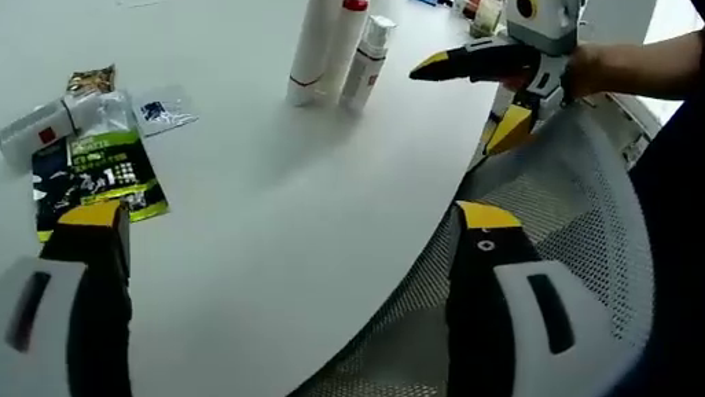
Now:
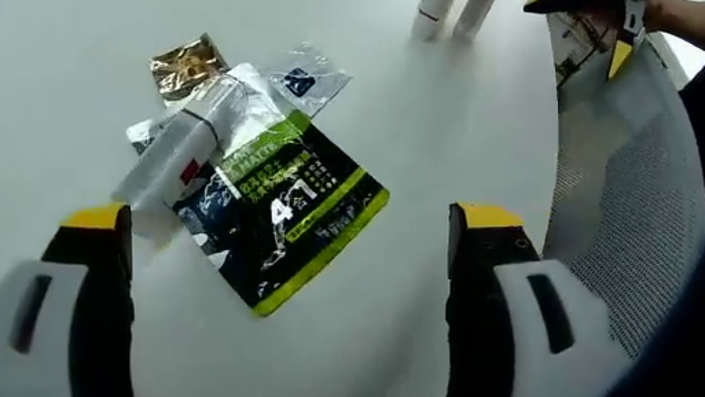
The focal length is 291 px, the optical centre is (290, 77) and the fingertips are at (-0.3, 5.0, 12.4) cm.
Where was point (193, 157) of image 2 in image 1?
[50, 126]
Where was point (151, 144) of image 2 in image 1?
[33, 112]
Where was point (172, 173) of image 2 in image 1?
[32, 130]
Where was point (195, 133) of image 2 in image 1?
[58, 114]
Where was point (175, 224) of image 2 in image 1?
[28, 166]
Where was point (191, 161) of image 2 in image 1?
[47, 128]
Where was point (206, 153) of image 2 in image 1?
[64, 131]
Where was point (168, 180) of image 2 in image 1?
[29, 134]
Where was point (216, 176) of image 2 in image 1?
[65, 147]
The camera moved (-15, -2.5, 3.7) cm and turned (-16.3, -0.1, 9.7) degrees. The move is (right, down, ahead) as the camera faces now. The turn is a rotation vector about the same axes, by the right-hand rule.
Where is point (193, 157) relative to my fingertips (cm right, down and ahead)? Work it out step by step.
Same point in image 1: (50, 126)
Lens distortion: too large to triangulate
Depth by eye ≈ 16.6 cm
Right of the camera ≈ -6.0 cm
Down from the camera ≈ 4.9 cm
From the fingertips = (right, down, depth) - fingertips = (-6.0, 4.9, 16.6) - (-0.3, 5.0, 12.4) = (-5.7, -0.1, 4.2) cm
Between the fingers? no
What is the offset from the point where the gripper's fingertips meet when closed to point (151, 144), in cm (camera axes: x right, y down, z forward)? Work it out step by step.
Same point in image 1: (33, 112)
Lens distortion: too large to triangulate
Depth by eye ≈ 16.1 cm
Right of the camera ≈ -8.5 cm
Down from the camera ≈ 4.1 cm
From the fingertips = (right, down, depth) - fingertips = (-8.5, 4.1, 16.1) - (-0.3, 5.0, 12.4) = (-8.2, -0.9, 3.7) cm
Between the fingers? no
